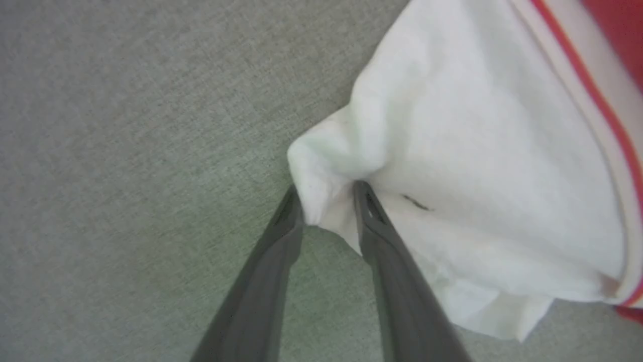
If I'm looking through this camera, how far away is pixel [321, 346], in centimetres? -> 10.4 cm
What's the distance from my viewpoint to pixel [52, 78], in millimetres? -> 89 mm
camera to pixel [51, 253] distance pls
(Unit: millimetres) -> 102 mm
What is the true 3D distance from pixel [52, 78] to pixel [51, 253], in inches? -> 3.0 in
